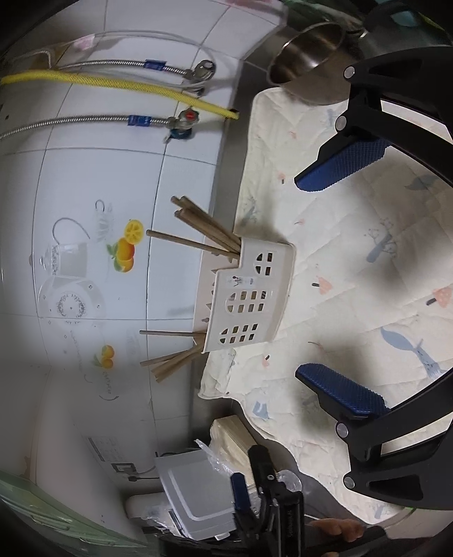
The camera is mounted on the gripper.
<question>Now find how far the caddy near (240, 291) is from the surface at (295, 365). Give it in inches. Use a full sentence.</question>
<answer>The segment joining the surface at (295, 365) and the caddy near (240, 291) has a length of 6.4 inches.</answer>
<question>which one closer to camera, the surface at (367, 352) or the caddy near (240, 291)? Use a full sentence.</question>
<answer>Measured from the camera, the closer of the surface at (367, 352) and the caddy near (240, 291) is the surface at (367, 352).</answer>
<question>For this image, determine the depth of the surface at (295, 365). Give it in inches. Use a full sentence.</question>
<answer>Judging by eye, the surface at (295, 365) is 13.5 inches from the camera.</answer>
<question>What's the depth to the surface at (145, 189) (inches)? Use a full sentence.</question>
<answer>The distance from the camera to the surface at (145, 189) comes out to 13.6 inches.</answer>
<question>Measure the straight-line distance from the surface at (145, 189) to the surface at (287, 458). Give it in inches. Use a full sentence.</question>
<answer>The straight-line distance between the surface at (145, 189) and the surface at (287, 458) is 24.3 inches.</answer>
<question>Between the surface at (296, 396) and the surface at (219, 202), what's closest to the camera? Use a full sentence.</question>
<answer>Of the surface at (296, 396) and the surface at (219, 202), the one in front from the camera's view is the surface at (296, 396).</answer>
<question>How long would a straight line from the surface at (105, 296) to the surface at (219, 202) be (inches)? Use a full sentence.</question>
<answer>The distance from the surface at (105, 296) to the surface at (219, 202) is 11.3 inches.</answer>
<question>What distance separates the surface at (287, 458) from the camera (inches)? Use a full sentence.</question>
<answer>The range from the camera to the surface at (287, 458) is 13.1 inches.</answer>
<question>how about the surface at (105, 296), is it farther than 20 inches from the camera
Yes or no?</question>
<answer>no</answer>
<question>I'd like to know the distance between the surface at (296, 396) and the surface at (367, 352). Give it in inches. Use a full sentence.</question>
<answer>The distance from the surface at (296, 396) to the surface at (367, 352) is 6.5 inches.</answer>
